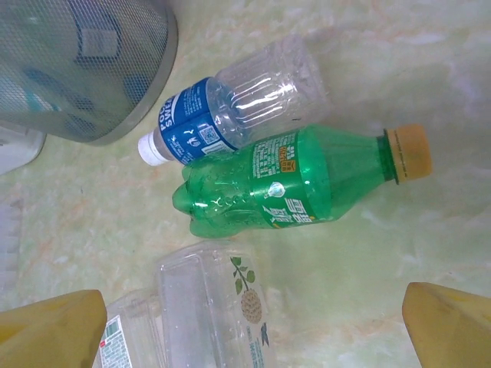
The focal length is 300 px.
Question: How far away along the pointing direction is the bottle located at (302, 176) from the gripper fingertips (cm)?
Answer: 8.0

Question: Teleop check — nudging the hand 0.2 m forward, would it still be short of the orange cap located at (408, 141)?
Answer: no

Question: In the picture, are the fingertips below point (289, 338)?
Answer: no

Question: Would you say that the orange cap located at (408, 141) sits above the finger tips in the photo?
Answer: yes

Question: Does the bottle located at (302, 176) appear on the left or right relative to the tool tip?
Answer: right

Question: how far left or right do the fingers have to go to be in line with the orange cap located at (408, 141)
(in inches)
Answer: 3.2 right

